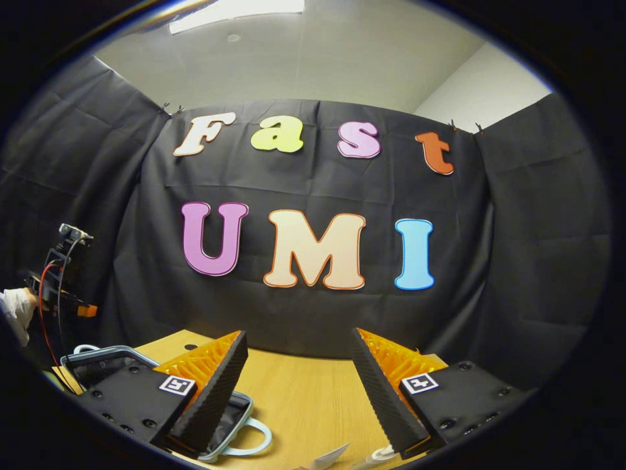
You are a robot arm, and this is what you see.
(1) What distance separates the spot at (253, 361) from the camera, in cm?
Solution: 60.6
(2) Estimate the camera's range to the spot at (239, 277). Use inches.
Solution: 28.3
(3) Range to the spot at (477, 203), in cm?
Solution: 77.8
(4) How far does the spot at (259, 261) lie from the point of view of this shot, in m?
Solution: 0.729
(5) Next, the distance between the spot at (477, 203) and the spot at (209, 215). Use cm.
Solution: 122.4
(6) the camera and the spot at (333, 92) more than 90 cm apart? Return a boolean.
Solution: True
